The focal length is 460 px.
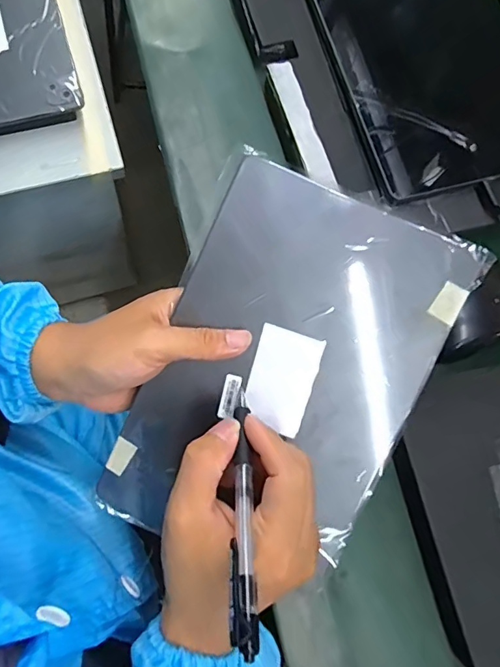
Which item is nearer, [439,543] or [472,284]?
[472,284]

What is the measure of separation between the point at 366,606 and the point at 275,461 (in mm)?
170

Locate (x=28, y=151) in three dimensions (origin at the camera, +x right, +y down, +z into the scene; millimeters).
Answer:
(-257, -211, 479)

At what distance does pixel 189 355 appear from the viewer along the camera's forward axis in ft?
0.943

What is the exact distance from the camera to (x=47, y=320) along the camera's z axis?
0.304m

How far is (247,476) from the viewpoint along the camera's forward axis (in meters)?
0.271

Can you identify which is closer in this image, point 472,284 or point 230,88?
point 472,284

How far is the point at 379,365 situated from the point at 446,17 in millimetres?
319

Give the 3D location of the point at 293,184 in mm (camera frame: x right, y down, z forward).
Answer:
(27, -98, 291)

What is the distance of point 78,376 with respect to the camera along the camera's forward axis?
287mm

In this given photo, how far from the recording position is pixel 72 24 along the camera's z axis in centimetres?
48.2

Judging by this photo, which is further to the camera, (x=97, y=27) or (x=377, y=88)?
(x=97, y=27)

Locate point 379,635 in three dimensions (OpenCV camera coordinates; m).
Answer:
(0.085, 0.203, 0.359)

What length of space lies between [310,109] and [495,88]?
154mm

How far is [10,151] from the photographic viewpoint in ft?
1.573

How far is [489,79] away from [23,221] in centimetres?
53.7

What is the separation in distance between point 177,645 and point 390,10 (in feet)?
1.654

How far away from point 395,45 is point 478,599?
42.9 cm

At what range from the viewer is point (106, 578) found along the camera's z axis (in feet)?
1.086

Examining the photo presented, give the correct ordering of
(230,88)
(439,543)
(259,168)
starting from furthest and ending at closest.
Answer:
(230,88) > (439,543) > (259,168)

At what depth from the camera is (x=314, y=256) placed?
302 mm

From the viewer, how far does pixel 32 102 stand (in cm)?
45.0

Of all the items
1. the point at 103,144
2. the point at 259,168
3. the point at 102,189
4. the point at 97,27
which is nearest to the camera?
the point at 259,168
